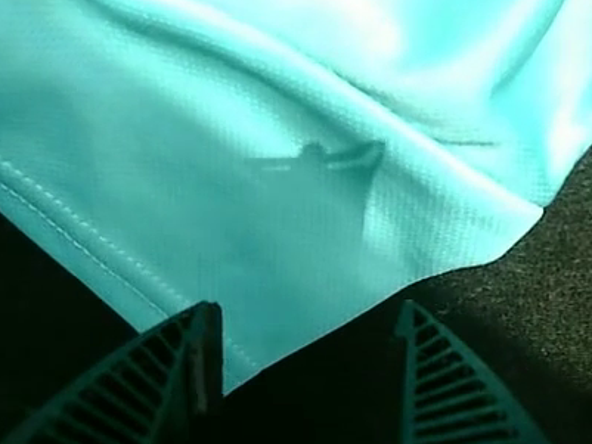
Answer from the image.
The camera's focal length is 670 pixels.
Give me the range from the camera to pixel (338, 373). Answer in m. Digits only.

0.188

Give me the range from the camera to pixel (176, 3). Answer in m. Digits only.

0.130

Give me the range from the camera to pixel (157, 391). Answer in m. Digits only.

0.105

Give me the range from the camera to pixel (412, 378). Answer in m. Digits only.

0.106

Give me the range from the camera to pixel (202, 18). Answer in m. Digits only.

0.131

Give me the range from the camera to pixel (98, 393). Answer in m. Digits only.

0.103

distance from camera to pixel (442, 362) in m? Digits only.

0.109

